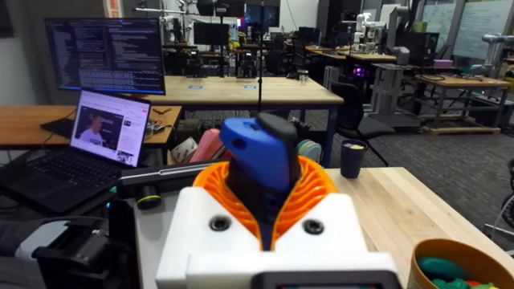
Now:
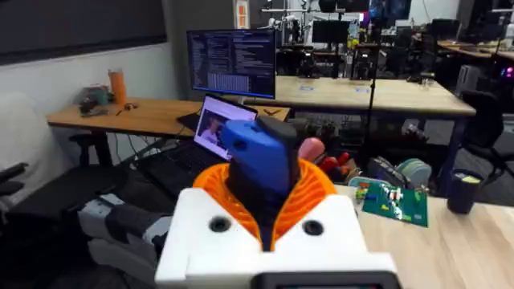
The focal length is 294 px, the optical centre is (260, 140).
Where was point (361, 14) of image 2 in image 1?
[238, 20]
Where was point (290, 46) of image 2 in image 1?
[173, 45]
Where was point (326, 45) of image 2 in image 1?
[208, 47]
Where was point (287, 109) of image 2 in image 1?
[179, 108]
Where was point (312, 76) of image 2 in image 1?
[199, 76]
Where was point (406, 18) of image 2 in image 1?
[277, 25]
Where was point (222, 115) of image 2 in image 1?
[106, 110]
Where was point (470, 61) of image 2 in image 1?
[331, 62]
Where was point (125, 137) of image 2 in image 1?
out of view
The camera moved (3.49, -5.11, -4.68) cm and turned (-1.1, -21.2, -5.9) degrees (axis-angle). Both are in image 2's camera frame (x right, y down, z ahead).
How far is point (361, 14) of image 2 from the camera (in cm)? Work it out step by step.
In image 1: (238, 20)
Lens distortion: small
Without the rotation = (238, 20) rotated by (1.1, 21.2, 5.9) degrees = (363, 11)
Shift in y = 11 − 14 = -3 px, too small to triangulate
Depth ≈ 513.6 cm
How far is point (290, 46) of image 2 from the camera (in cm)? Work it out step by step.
In image 1: (173, 45)
Lens distortion: small
Without the rotation = (173, 45) rotated by (1.1, 21.2, 5.9) degrees = (294, 39)
Shift in y = 39 − 46 = -7 px, too small to triangulate
Depth ≈ 399.4 cm
